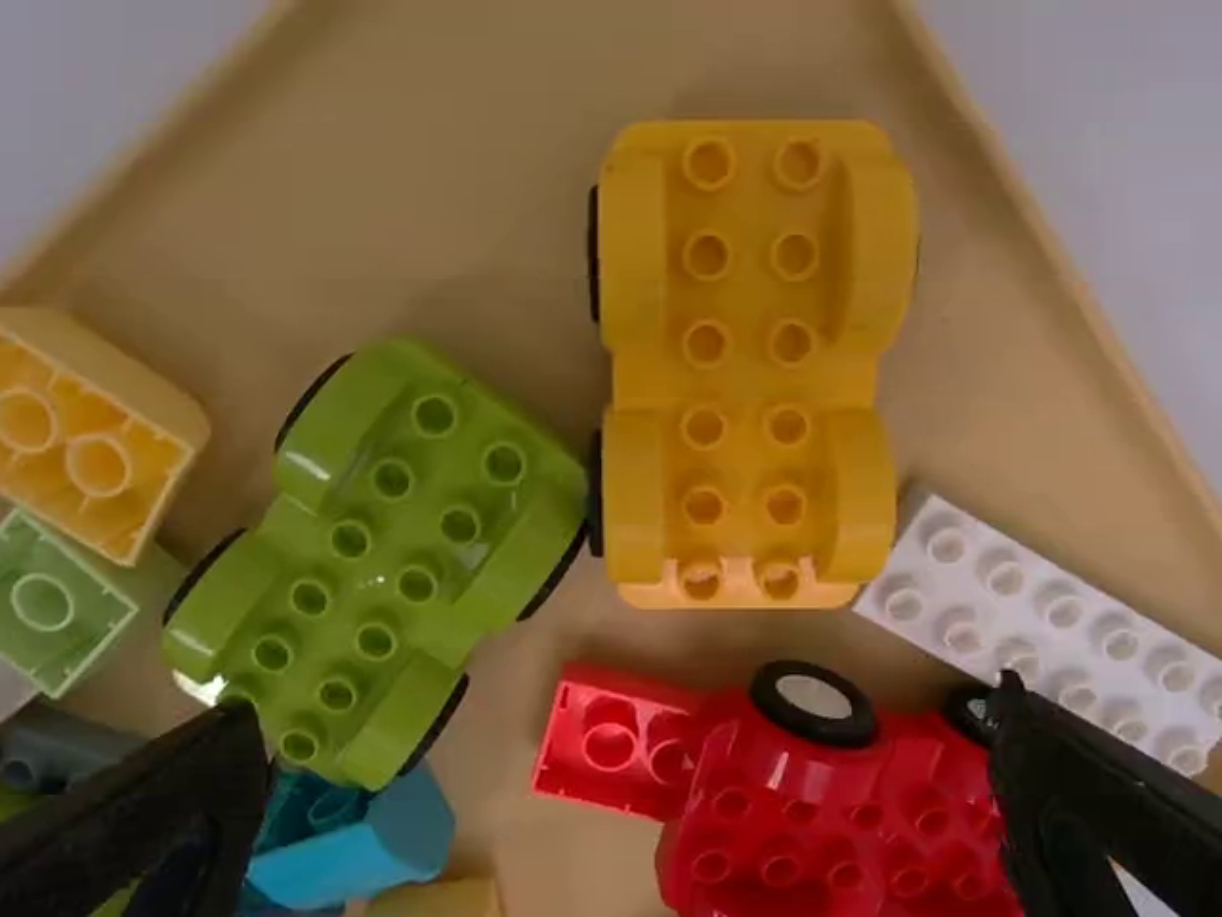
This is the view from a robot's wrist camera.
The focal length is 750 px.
Should the operator aim the camera further right or left to push the white brick at 1049,619 out of the frame sooner? -> left
If I'm facing the camera, should I look to my left or right of the small red block at 615,744 to find the white brick at 1049,619? -> left
Suppose a tracker confused the two and placed the red car at 821,803 at the small red block at 615,744's location. In the image, is its error toward the right or left? -> left
